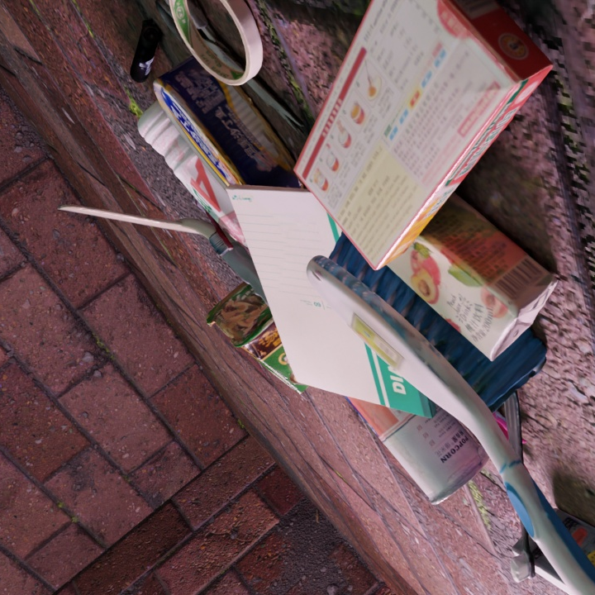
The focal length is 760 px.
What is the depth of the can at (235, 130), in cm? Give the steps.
Edge pixels: (188, 59), (292, 187)
Physical span ≈ 14.1 cm
Apparent span = √((292 - 188)² + (187 - 59)²) = 165 px
Depth = focal length · physical span / apparent span = 760 · 14.1 / 165 = 64.9 cm
